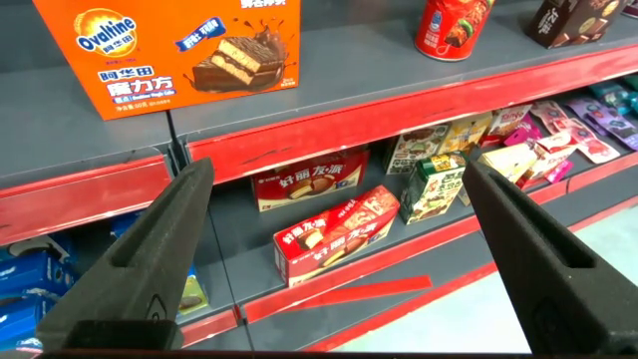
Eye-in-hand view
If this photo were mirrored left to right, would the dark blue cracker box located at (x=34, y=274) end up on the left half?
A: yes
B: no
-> B
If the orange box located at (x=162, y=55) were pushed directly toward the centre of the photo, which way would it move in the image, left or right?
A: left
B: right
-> B
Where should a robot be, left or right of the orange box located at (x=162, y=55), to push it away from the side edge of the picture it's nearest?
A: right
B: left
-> B
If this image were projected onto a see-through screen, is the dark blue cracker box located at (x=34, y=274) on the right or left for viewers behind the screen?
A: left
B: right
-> B
